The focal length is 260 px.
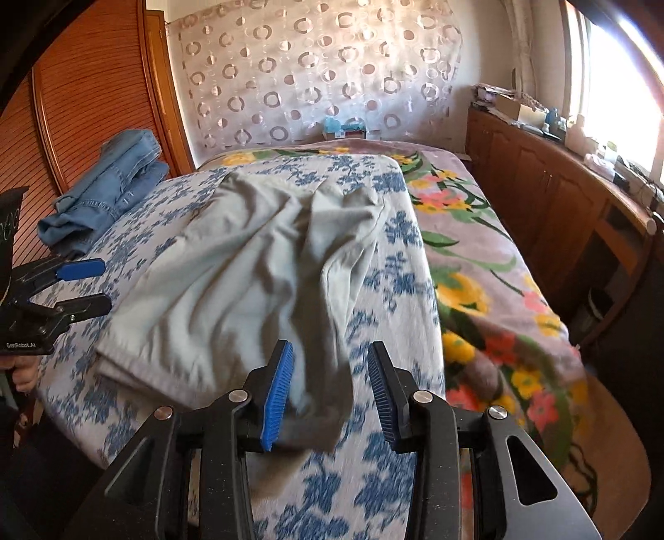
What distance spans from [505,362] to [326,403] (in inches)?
17.26

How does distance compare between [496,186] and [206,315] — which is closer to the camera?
[206,315]

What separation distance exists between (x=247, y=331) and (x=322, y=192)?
0.593ft

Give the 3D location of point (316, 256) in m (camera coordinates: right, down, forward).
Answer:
(-0.009, -0.027, 0.208)

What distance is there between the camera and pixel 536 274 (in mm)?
1042

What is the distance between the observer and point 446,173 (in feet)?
3.27

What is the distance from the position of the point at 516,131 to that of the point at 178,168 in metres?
1.97

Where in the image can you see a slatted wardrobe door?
(83, 104)

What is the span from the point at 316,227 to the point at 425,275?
10.4 cm

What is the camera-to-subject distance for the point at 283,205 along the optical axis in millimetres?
259

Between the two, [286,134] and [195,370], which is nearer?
[195,370]

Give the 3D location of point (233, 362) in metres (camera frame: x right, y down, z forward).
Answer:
(-0.059, 0.046, 0.153)

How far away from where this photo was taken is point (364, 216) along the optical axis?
0.774 feet

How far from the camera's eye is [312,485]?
0.11m

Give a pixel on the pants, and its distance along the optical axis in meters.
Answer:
(233, 283), 0.192 meters

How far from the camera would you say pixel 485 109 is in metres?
1.27

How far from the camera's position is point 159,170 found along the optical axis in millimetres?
429

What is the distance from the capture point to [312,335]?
0.17 meters

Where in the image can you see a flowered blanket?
(498, 291)

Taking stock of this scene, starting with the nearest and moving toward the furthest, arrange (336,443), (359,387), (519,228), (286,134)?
(336,443) → (359,387) → (519,228) → (286,134)
